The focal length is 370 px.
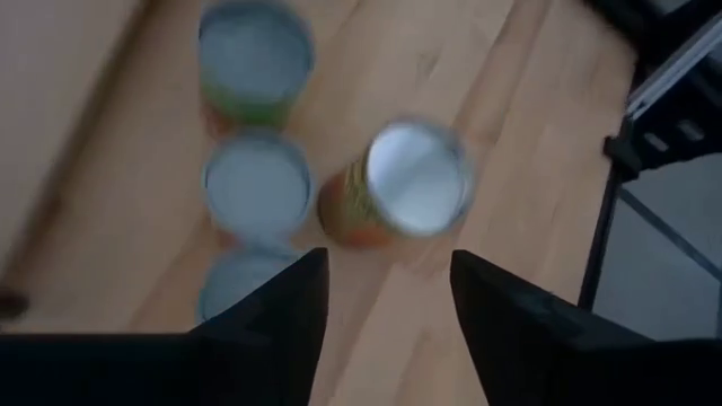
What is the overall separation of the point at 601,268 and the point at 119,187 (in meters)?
0.442

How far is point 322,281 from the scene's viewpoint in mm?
88

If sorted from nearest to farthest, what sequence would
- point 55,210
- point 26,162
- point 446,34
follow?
point 26,162, point 55,210, point 446,34

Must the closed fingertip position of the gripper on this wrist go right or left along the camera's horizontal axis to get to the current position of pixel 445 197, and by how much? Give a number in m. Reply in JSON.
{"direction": "right", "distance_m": 0.036}

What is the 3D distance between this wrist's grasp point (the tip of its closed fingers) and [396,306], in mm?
188

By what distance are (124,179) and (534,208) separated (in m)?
0.350

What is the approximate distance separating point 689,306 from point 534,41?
2059mm

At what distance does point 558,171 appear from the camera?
0.389 meters

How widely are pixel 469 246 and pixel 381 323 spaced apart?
0.352 feet

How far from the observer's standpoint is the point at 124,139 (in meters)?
0.238

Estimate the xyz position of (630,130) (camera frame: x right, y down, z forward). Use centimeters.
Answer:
(33.3, -9.5, 45.1)

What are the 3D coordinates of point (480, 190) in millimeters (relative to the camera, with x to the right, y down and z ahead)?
(110, -15, 343)

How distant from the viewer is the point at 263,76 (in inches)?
7.94

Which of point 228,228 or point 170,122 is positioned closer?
point 228,228

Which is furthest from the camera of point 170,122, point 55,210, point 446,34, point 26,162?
point 446,34

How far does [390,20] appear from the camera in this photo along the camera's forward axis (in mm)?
347

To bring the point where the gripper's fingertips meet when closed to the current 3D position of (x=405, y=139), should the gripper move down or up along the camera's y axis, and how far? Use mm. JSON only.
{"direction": "up", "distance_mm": 57}

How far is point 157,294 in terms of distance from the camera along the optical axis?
0.227 m

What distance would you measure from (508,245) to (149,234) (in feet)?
0.966

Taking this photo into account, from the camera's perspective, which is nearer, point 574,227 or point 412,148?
point 412,148

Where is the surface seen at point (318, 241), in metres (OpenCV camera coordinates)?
(-0.033, 0.027, 0.275)

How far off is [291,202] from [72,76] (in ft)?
0.442

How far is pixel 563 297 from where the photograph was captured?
0.354m

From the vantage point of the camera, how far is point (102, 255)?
221 mm

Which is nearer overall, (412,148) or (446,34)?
(412,148)

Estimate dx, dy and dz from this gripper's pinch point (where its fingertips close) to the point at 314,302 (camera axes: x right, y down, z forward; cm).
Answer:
(-2.1, 0.3, -2.7)

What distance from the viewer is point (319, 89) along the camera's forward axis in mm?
302
